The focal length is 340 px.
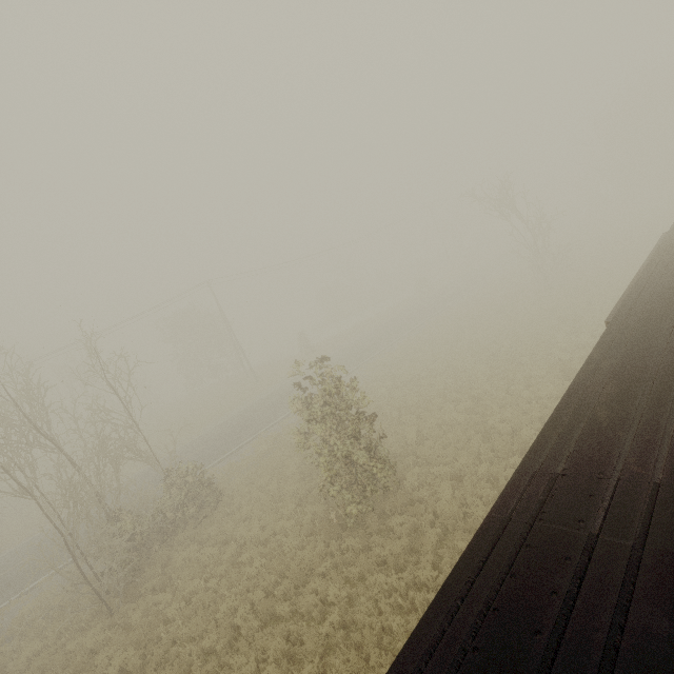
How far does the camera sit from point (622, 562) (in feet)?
8.45

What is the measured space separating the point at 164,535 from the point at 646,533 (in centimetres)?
1790

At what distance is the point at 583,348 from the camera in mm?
17156

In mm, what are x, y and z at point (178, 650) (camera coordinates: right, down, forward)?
(-4508, 8912, 9586)

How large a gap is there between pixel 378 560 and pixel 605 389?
8.22 metres

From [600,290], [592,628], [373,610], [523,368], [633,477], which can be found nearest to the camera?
[592,628]

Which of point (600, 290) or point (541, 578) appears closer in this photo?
point (541, 578)

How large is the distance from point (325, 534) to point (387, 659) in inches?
167

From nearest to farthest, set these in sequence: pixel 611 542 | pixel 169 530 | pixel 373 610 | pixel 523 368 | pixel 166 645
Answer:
pixel 611 542 → pixel 373 610 → pixel 166 645 → pixel 169 530 → pixel 523 368

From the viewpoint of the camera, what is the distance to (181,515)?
1485 cm

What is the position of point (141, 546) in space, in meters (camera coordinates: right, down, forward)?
(-8.39, 8.98, 14.47)

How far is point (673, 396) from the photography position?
13.0 feet

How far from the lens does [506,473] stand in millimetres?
11055

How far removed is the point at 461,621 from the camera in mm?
2771

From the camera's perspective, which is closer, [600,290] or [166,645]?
[166,645]

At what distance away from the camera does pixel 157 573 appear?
43.6ft

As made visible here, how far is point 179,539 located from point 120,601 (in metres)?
2.66

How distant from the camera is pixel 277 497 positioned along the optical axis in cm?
1523
